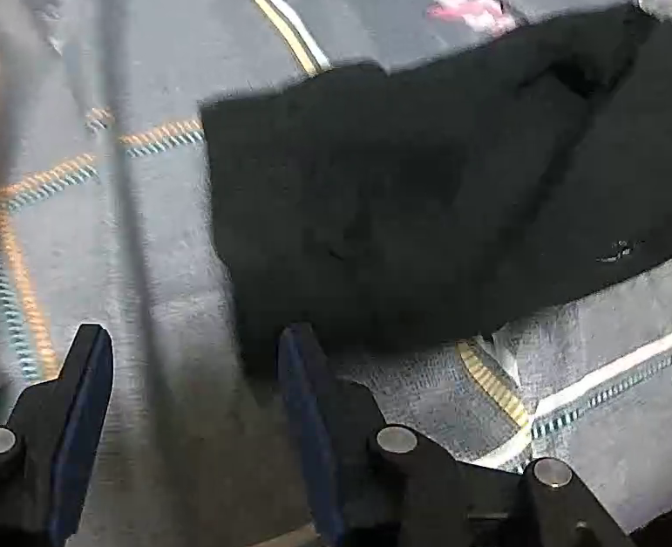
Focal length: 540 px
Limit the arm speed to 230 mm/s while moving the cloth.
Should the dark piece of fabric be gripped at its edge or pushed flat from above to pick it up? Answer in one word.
Edge
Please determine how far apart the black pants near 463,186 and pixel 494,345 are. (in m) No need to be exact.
0.08
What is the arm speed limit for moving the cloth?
230 mm/s
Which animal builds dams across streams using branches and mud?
The beaver
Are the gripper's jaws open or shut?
They are open
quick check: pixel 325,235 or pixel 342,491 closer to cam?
pixel 342,491
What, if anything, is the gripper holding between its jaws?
The gripper isn't holding anything between its jaws.
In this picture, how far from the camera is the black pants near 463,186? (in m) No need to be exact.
0.25
